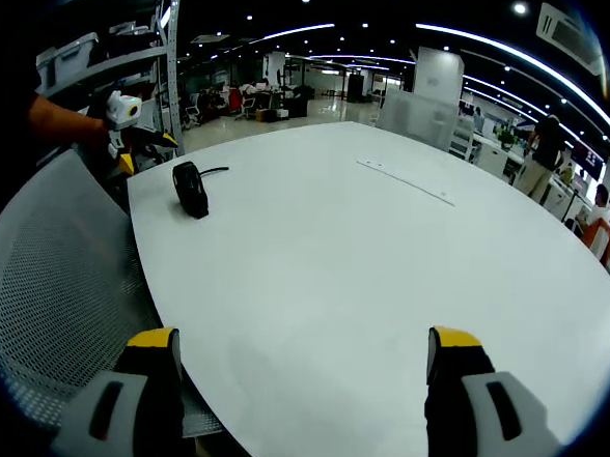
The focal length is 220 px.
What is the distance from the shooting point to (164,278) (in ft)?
0.82

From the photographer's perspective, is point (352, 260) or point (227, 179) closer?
point (352, 260)

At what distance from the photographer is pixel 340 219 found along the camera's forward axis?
14.63 inches

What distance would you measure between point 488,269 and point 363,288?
246 mm

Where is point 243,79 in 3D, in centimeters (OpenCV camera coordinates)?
(-183.3, -442.0, 520.6)

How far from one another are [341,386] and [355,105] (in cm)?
627.7

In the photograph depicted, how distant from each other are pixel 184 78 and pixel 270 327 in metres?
6.94

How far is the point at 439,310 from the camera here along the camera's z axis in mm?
226

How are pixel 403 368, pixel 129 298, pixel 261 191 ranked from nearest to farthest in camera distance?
pixel 403 368 → pixel 129 298 → pixel 261 191

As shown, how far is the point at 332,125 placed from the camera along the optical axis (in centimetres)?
101.3

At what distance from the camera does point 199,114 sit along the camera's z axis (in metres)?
4.28

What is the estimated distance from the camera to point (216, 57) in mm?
4586

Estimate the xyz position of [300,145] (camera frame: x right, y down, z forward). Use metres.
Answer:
(-0.016, -0.280, 0.703)

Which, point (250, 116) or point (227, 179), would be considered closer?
point (227, 179)

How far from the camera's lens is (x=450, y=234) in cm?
35.1

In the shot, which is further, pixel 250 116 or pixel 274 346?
pixel 250 116

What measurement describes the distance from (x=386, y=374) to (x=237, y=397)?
144 mm

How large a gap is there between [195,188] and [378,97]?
6.65 metres

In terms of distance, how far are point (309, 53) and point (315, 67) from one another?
612 millimetres

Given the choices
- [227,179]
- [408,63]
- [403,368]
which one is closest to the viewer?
[403,368]

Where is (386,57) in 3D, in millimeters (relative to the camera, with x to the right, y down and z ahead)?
(2459, -5193, 4794)

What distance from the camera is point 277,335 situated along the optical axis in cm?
20.6

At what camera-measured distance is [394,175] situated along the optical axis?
1.778ft
